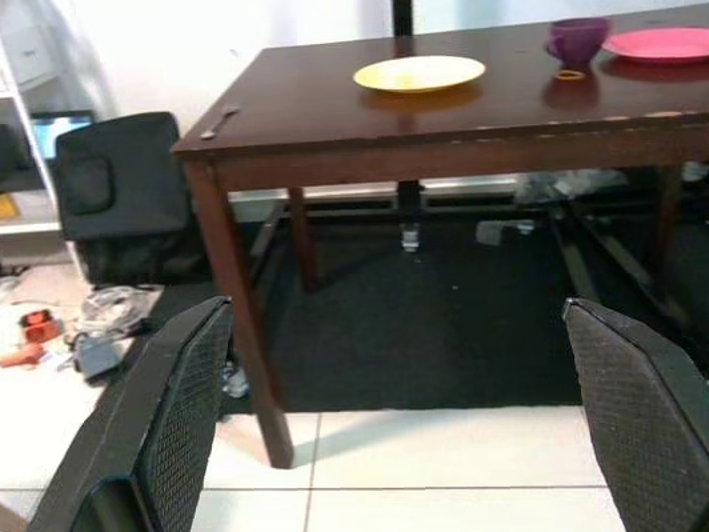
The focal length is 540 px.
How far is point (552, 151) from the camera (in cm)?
63.9
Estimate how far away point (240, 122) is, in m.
0.75
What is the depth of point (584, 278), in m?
1.13
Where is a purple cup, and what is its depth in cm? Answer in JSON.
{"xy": [576, 39], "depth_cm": 78.6}
